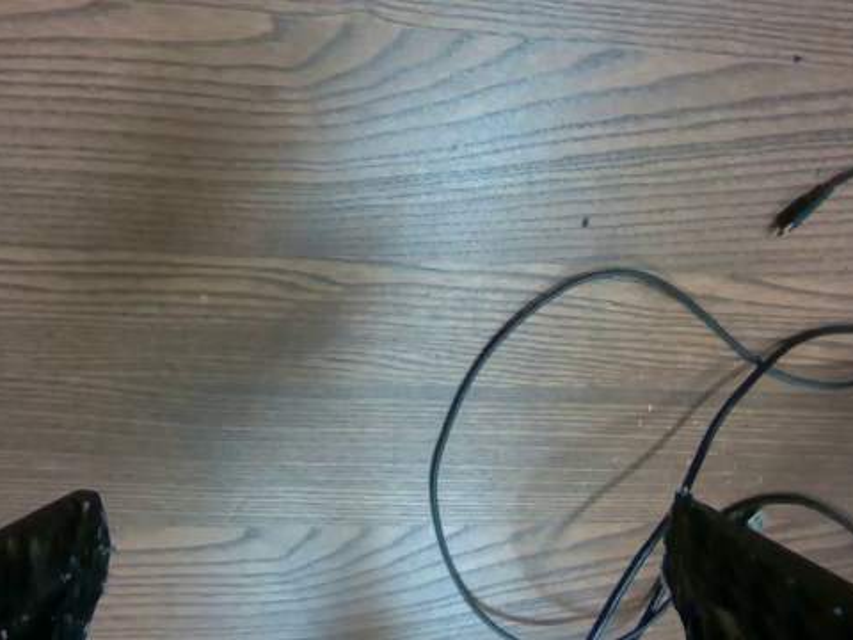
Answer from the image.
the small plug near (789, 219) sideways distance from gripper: 23.5 cm to the right
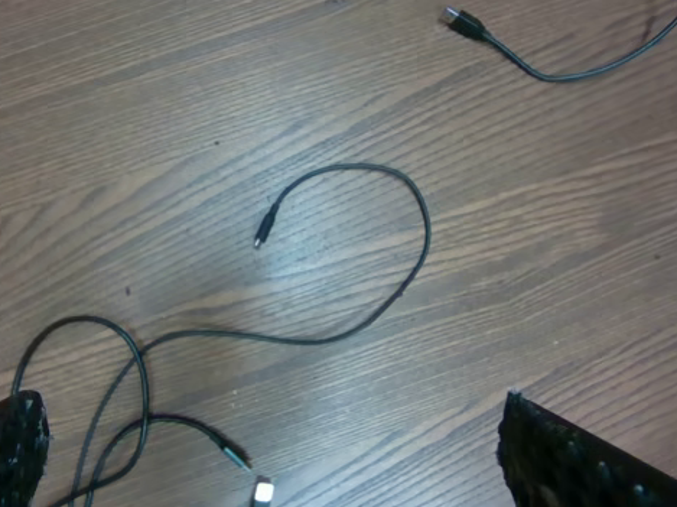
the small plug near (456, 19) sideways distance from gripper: 16.0 cm to the right
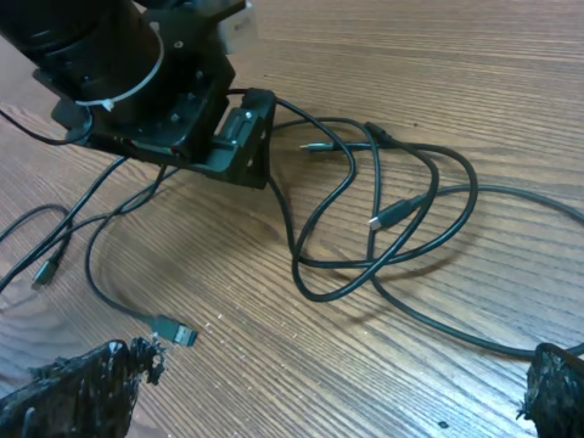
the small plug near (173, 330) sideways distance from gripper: 12.5 cm to the left
